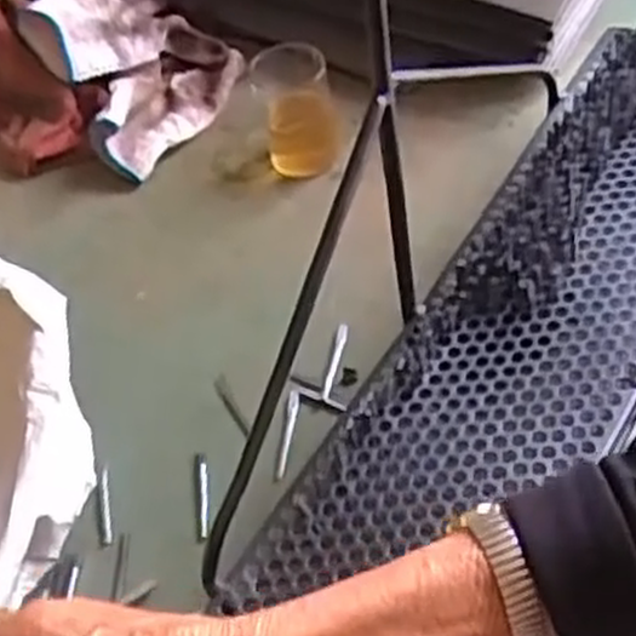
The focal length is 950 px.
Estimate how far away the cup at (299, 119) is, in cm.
73.8
